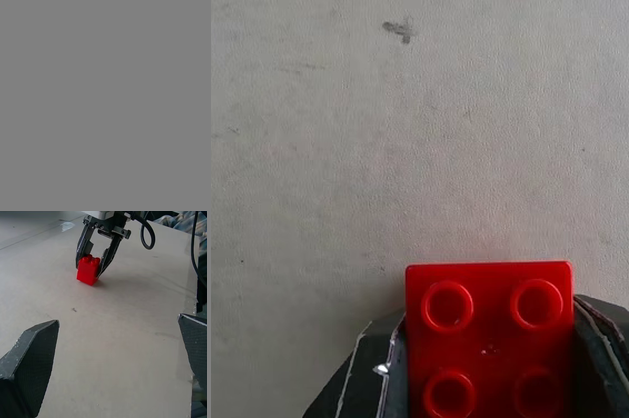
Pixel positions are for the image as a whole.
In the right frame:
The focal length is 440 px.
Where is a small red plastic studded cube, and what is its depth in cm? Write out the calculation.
Position in the image: (487, 343)
Endpoints: (408, 348), (571, 344)
Span in pixels = sqrt((571 - 408)^2 + (348 - 344)^2) = 163 px
Real span ≈ 3.0 cm
Depth = focal length * real span / span in pixels = 440 * 3.0 / 163 = 8.1 cm
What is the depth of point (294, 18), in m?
0.116
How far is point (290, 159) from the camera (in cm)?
11.3
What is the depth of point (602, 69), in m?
0.122
